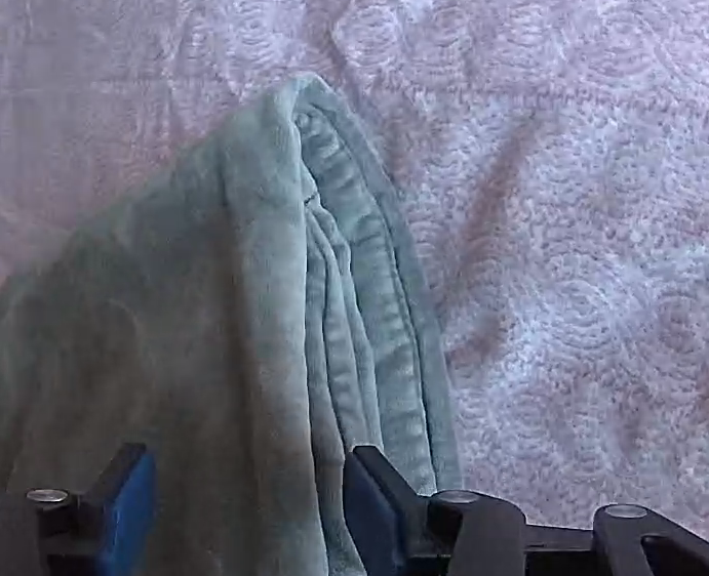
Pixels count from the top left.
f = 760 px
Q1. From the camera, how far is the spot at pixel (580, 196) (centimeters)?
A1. 18.2

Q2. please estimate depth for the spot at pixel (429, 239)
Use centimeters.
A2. 20.7

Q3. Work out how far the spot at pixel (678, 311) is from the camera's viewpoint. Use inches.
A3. 6.6

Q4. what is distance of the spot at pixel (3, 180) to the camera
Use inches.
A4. 16.3

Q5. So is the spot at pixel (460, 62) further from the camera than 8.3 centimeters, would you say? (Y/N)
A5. Y

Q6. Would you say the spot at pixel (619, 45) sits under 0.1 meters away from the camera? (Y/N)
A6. N

